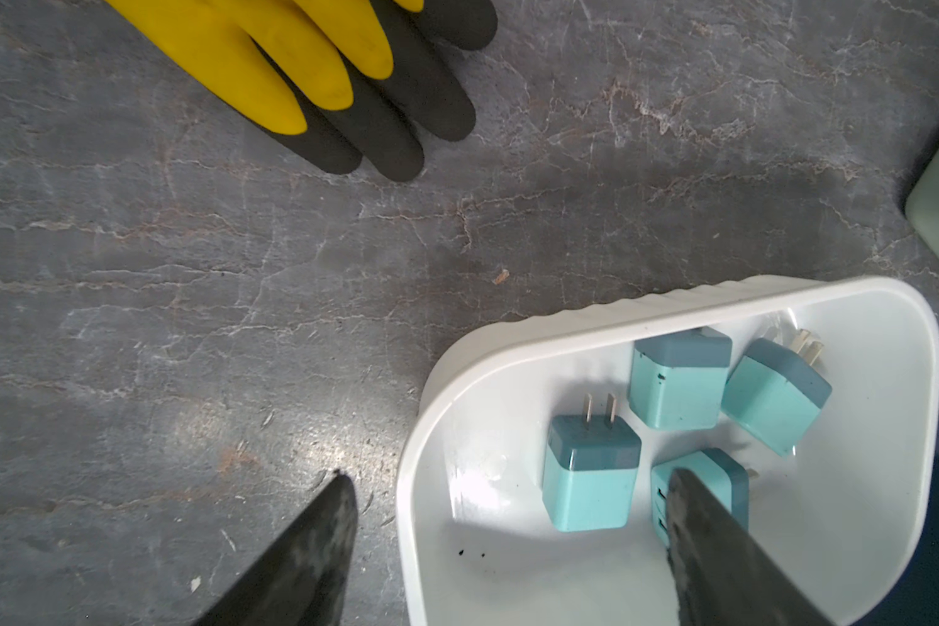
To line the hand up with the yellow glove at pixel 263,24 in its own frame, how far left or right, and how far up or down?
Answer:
The gripper should go 8.1 centimetres to the left and 9.4 centimetres up.
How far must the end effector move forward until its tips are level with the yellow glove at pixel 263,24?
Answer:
Around 9.9 centimetres forward.
